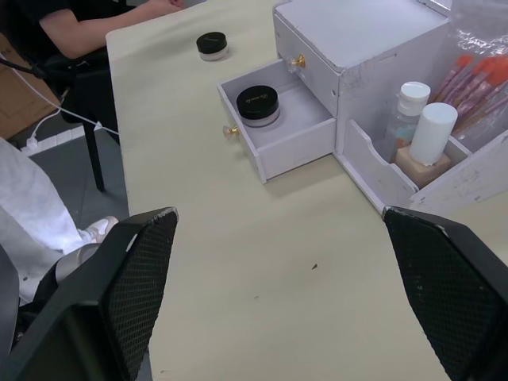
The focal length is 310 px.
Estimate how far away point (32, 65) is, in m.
0.959
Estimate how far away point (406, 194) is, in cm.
25.5
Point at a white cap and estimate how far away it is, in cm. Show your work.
Position in the image: (438, 118)
Edge pixels: (419, 162), (444, 103)
Size in the image = √((444 − 419)² + (162 − 103)²) = 64 px
Actual size ≈ 4.7 cm
Distance = focal length × actual size / size in the image = 310 × 4.7 / 64 = 22.8 cm
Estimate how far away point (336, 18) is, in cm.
31.9
